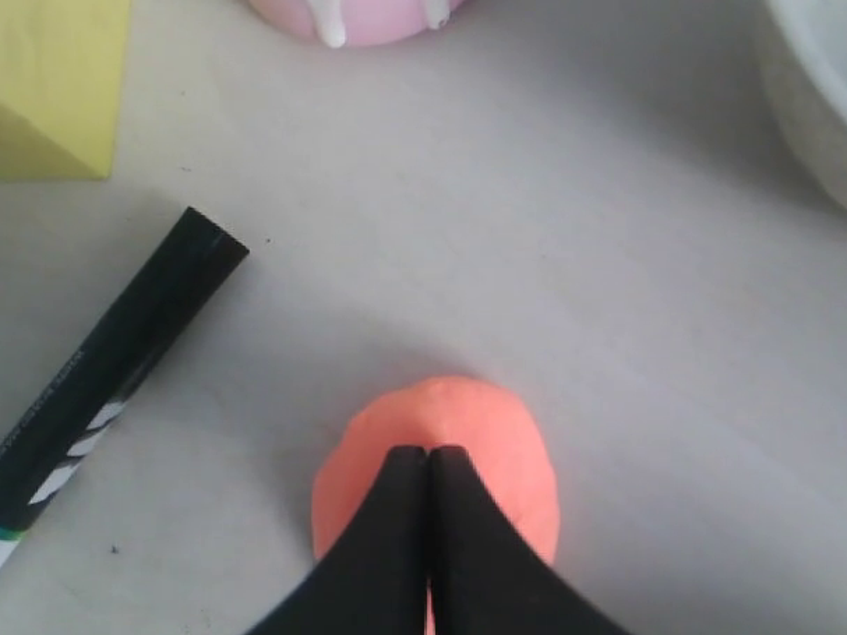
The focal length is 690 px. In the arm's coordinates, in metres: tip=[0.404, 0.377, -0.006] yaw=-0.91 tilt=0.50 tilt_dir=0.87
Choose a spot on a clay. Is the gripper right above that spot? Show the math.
Clay: at (493, 433)
Going straight down, the gripper lands at: (440, 484)
Gap right in the image: about 0.011 m
Gap up in the image: about 0.012 m
Image right, in the arm's axes = (cos(yaw), sin(yaw)) = (cos(-0.91), sin(-0.91)) = (0.614, -0.790)
Image up, in the arm's axes = (-sin(yaw), cos(yaw)) = (0.790, 0.614)
Move = gap right * image right + gap up * image up = 0.011 * (0.614, -0.790) + 0.012 * (0.790, 0.614) = (0.016, -0.001) m
Target = tip + move = (0.404, 0.377) + (0.016, -0.001) = (0.420, 0.376) m
Distance to move = sqrt(0.016^2 + (-0.001)^2) = 0.016 m
Lined up (within 0.02 m)? 0.016 < 0.02, so yes
